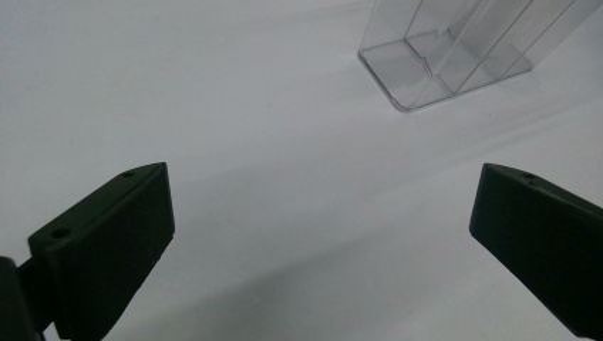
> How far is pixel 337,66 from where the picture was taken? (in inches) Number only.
8.1
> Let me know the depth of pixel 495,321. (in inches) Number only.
5.6
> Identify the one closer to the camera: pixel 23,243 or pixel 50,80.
pixel 23,243
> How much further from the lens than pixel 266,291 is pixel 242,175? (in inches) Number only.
1.0
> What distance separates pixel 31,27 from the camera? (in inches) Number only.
7.4
